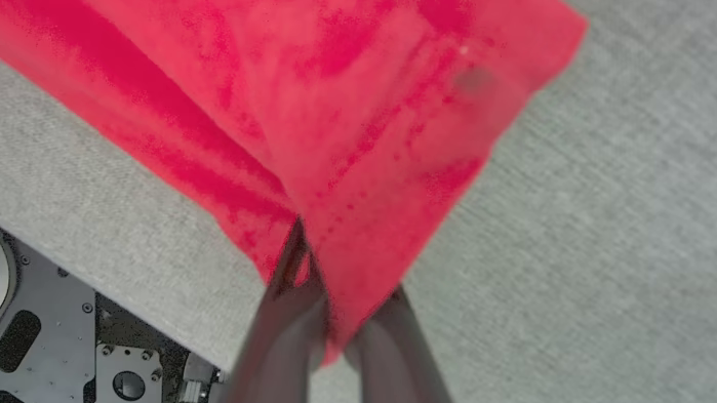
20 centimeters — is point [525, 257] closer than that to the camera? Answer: yep
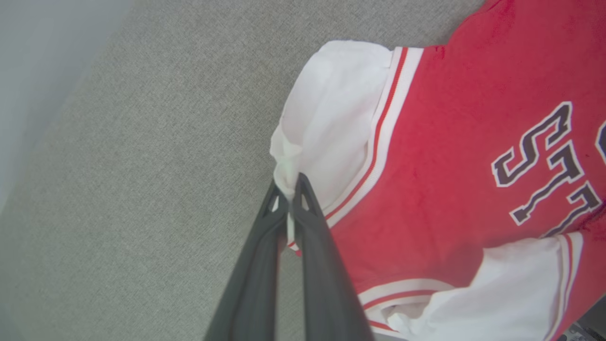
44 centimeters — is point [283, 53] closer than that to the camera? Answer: yep
